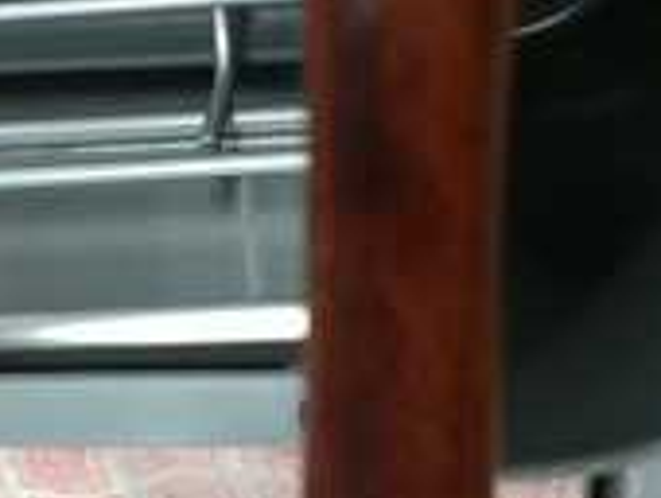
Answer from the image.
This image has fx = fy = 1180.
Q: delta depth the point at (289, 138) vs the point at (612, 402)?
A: Looks like 2.7 inches.
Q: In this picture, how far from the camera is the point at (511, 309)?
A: I'd estimate 6.5 inches.
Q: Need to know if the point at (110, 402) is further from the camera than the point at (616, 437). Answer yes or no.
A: yes
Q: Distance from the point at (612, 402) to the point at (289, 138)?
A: Roughly 3.5 inches in a straight line.
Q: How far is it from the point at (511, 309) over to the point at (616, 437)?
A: Just about 1.2 inches.
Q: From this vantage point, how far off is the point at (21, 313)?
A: Approximately 7.0 inches.
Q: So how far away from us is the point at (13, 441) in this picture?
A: It's 7.5 inches away.
